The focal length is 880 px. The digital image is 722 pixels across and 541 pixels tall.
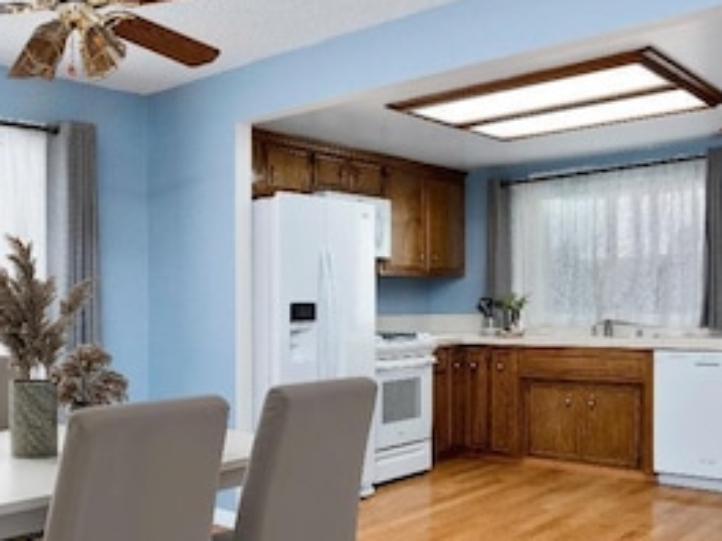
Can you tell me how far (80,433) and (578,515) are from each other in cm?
397

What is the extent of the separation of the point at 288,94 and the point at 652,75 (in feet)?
5.33

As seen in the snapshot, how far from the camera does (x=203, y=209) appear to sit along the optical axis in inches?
183

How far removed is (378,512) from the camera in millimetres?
4836

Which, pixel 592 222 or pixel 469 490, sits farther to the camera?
pixel 592 222

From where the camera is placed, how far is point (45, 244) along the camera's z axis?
427 cm

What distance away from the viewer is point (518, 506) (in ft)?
16.7

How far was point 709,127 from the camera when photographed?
611cm

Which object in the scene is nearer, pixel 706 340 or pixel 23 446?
pixel 23 446

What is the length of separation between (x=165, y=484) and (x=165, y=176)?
3.35 m

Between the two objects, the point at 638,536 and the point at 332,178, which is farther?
the point at 332,178

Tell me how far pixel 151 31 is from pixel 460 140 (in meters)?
3.66

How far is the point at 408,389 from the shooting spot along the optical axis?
5.78m

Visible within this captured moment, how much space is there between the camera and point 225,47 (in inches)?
164

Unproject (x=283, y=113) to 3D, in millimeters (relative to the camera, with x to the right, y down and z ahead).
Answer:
(-401, -769, 4374)

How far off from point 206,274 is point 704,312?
350cm

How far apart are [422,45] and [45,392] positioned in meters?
2.27

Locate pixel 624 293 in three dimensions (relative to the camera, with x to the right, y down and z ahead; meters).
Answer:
(1.78, 0.18, 6.80)

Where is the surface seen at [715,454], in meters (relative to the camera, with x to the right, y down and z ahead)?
(1.99, 1.09, 5.69)

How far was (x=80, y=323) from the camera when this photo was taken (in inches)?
170

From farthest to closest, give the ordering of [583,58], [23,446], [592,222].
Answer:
[592,222] → [583,58] → [23,446]

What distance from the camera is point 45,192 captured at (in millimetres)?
4287

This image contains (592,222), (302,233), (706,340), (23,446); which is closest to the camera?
(23,446)
